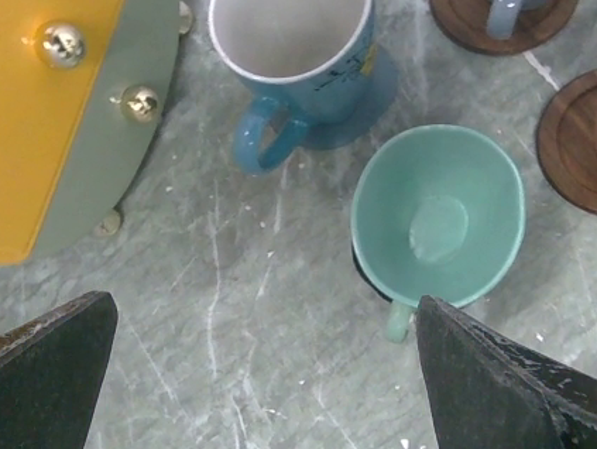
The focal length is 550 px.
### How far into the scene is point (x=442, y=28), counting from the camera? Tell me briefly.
Estimated at 35.9 cm.

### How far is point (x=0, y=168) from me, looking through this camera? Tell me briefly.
Maybe 25.8 cm.

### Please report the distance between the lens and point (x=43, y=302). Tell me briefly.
Estimated at 39.8 cm.

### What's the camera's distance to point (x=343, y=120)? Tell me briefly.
Looks like 35.9 cm.

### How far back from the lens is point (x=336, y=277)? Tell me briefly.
Looks like 35.2 cm.

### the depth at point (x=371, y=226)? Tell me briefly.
Close to 30.5 cm.

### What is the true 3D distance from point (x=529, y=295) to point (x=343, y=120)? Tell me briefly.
~15.6 cm

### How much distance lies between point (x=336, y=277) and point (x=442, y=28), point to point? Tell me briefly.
Looks like 17.3 cm.

